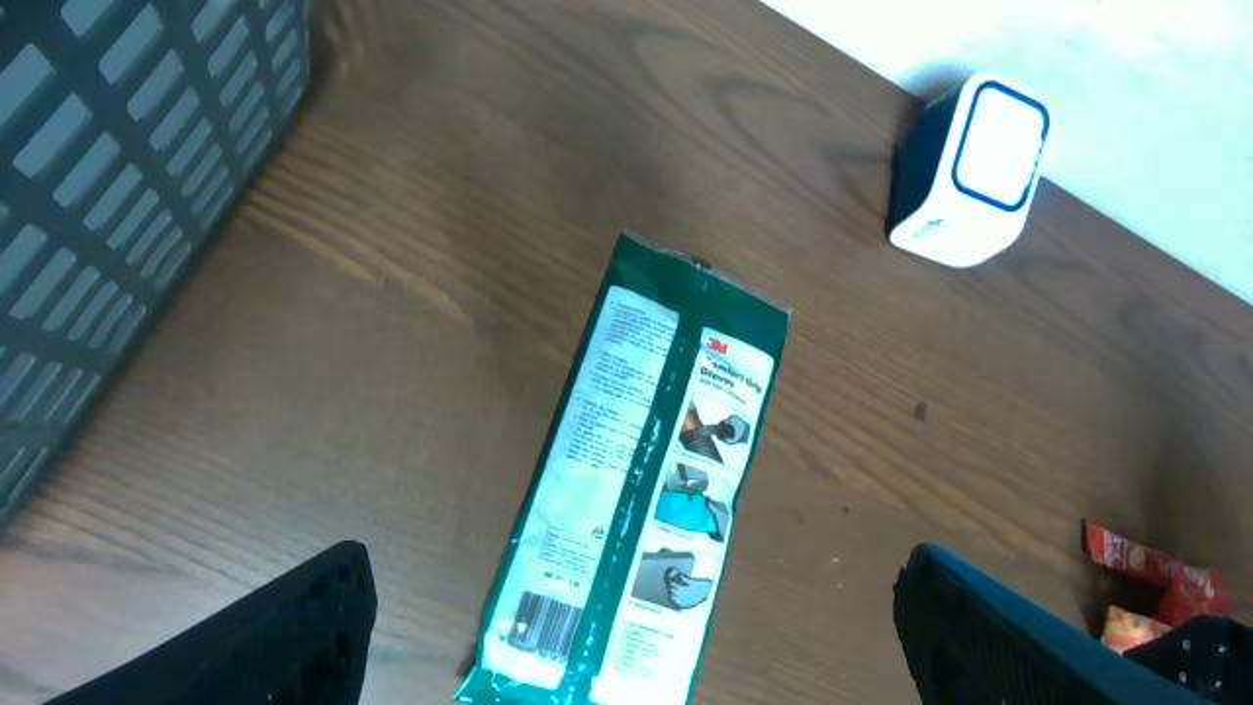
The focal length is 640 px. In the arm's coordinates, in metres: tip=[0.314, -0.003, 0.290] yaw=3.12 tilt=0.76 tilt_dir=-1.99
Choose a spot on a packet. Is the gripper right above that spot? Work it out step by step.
Packet: at (602, 598)
Where the gripper would land: (452, 521)
Gap right in the image ≈ 0.087 m
Gap up in the image ≈ -0.043 m
Image right, in the arm's axes = (cos(yaw), sin(yaw)) = (cos(3.12), sin(3.12)) = (-1.000, 0.022)
Image up, in the arm's axes = (-sin(yaw), cos(yaw)) = (-0.022, -1.000)
Move = gap right · image right + gap up · image up = 0.087 · (-1.000, 0.022) + (-0.043) · (-0.022, -1.000) = (-0.086, 0.045) m
New position = tip + move = (0.314, -0.003) + (-0.086, 0.045) = (0.228, 0.042) m
Length of the move = √((-0.086)² + 0.045²) = 0.097 m
Lined up (within 0.02 m)? 0.097 ≥ 0.02, so no
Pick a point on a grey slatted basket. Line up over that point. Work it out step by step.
Grey slatted basket: at (153, 85)
Where the gripper would land: (452, 521)
Gap right in the image ≈ -0.120 m
Gap up in the image ≈ 0.144 m
Image right, in the arm's axes = (cos(yaw), sin(yaw)) = (cos(3.12), sin(3.12)) = (-1.000, 0.022)
Image up, in the arm's axes = (-sin(yaw), cos(yaw)) = (-0.022, -1.000)
Move = gap right · image right + gap up · image up = -0.120 · (-1.000, 0.022) + 0.144 · (-0.022, -1.000) = (0.117, -0.147) m
New position = tip + move = (0.314, -0.003) + (0.117, -0.147) = (0.431, -0.150) m
Length of the move = √(0.117² + (-0.147)²) = 0.188 m
Lined up to begin with (within 0.02 m)? 0.188 ≥ 0.02, so no
